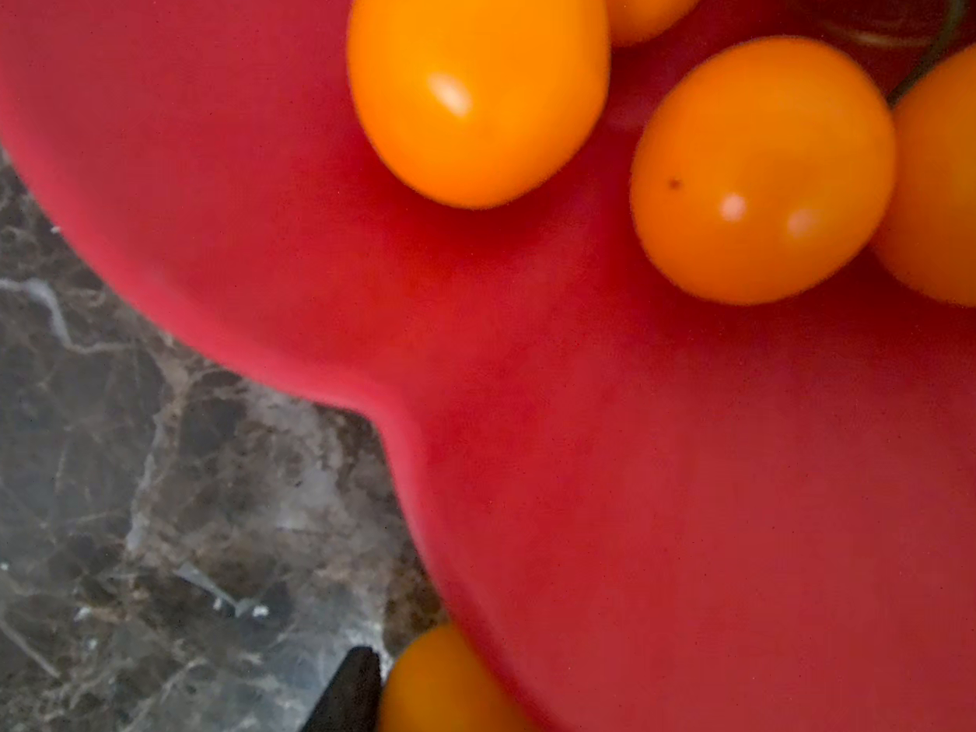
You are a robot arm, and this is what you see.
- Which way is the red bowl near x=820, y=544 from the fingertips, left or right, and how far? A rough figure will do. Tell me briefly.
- Probably 43 mm to the right.
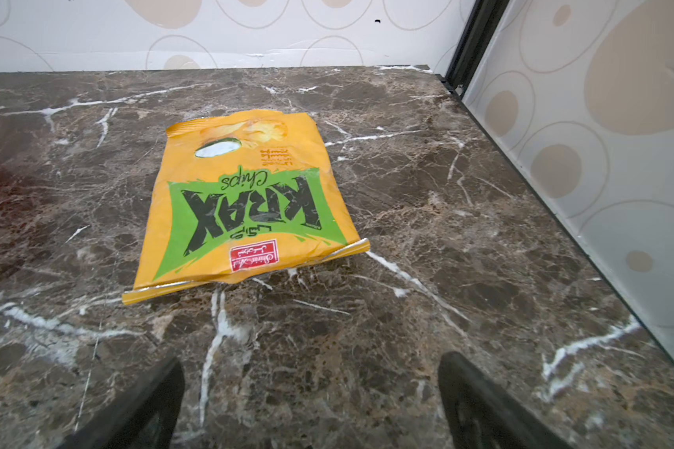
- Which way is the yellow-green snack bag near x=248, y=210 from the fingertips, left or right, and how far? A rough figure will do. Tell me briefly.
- Probably 50 mm to the left.
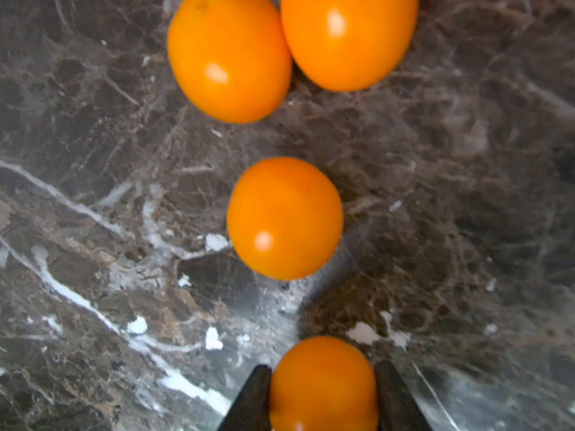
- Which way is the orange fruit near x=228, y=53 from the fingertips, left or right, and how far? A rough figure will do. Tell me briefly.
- Probably 24 mm to the left.
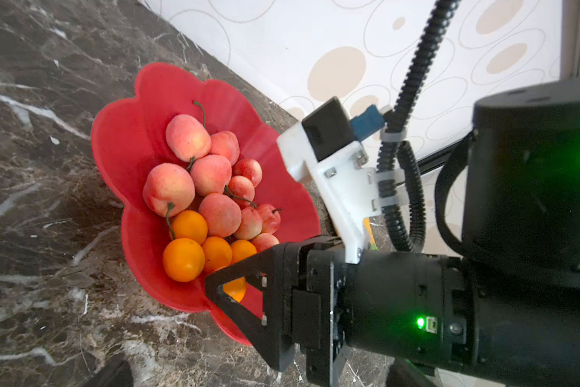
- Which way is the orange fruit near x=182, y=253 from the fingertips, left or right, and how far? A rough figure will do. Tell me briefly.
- Probably 58 mm to the left.
